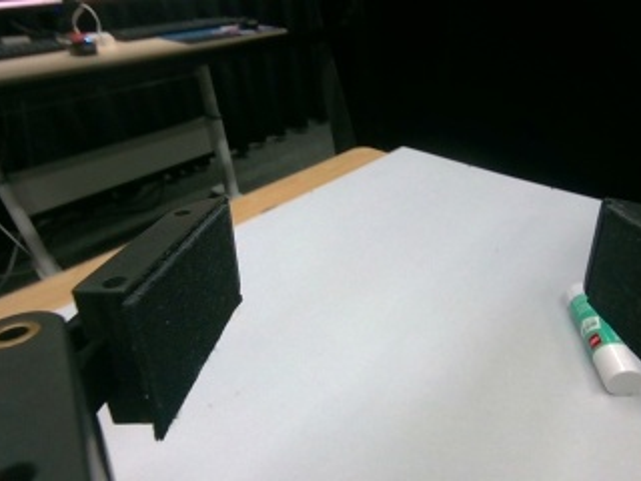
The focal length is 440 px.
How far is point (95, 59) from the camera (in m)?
1.094
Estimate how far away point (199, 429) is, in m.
0.295
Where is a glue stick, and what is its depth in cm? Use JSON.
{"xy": [613, 359], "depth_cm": 29.9}
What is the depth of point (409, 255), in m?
0.454
